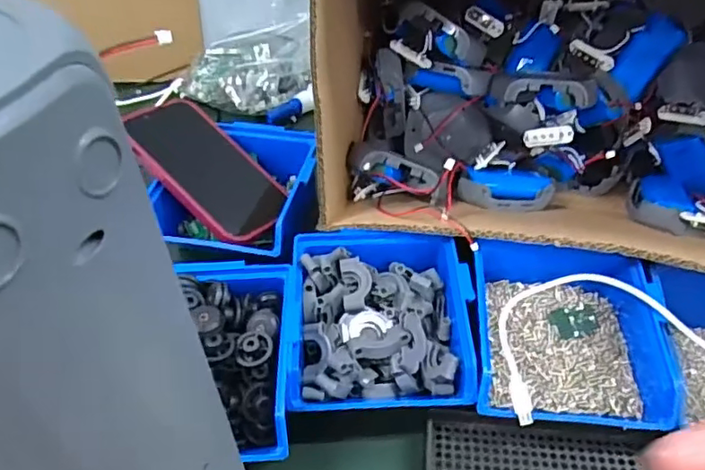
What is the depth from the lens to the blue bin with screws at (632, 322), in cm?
39.9
